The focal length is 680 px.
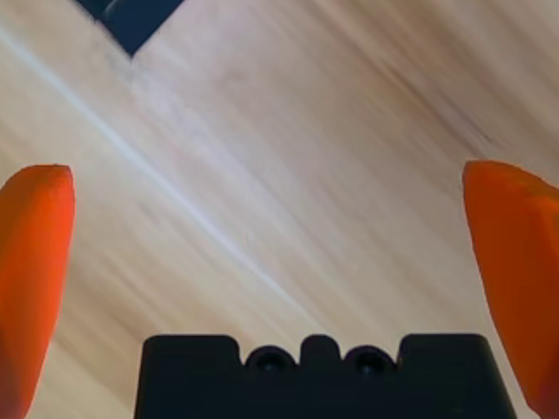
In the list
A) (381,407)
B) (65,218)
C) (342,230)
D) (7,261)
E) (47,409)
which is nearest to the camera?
(381,407)

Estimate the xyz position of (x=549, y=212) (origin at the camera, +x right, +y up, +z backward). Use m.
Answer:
(0.046, 0.000, -0.120)

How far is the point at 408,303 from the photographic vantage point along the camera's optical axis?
290mm

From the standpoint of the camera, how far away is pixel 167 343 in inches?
3.26

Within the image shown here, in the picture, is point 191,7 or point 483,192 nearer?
point 483,192

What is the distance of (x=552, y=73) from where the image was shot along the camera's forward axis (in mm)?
260

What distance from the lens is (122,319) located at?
0.984 ft

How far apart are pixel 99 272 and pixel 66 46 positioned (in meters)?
0.10

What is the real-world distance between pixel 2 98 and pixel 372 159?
0.505 ft

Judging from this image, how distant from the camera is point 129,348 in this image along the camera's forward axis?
0.30m

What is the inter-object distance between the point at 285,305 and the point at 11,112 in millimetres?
141

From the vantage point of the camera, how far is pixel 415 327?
29.3cm

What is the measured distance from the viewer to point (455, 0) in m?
0.25

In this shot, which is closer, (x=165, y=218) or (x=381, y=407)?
(x=381, y=407)

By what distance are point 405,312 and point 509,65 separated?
0.11 metres

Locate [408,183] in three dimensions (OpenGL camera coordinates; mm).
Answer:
(51, 11, -275)

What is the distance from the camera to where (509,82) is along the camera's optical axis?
261mm

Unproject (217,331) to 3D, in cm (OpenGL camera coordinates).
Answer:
(-2.7, -5.2, -29.9)

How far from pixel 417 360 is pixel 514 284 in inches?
2.08

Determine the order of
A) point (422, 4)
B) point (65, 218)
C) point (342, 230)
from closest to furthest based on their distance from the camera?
1. point (65, 218)
2. point (422, 4)
3. point (342, 230)

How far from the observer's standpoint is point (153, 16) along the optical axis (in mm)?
261

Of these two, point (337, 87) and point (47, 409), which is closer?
point (337, 87)

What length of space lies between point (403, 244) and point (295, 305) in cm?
5.2
